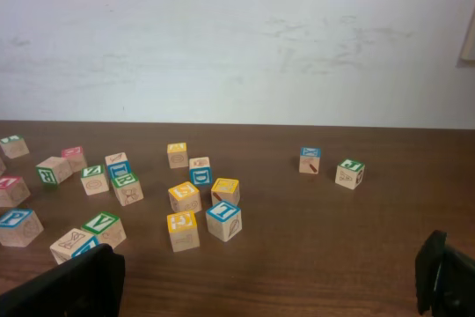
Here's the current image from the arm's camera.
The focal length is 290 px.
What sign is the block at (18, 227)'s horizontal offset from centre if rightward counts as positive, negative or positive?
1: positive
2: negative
2
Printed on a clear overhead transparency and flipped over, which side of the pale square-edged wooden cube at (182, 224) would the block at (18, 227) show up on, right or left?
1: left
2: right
2
